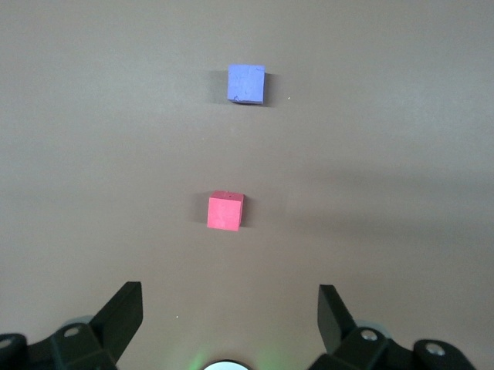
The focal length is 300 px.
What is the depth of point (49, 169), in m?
0.619
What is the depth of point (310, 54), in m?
0.548
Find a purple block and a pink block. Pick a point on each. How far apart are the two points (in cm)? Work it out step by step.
Purple block: pixel (245, 79), depth ≈ 50.6 cm
Pink block: pixel (225, 204), depth ≈ 55.4 cm
Gap in the image plane ≈ 21.9 cm
Depth gap = 55.4 - 50.6 = 4.8 cm
Straight-line distance = √(gap in the image plane² + depth gap²) = √(21.9² + 4.8²) = 22.4 cm
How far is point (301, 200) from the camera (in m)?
0.605
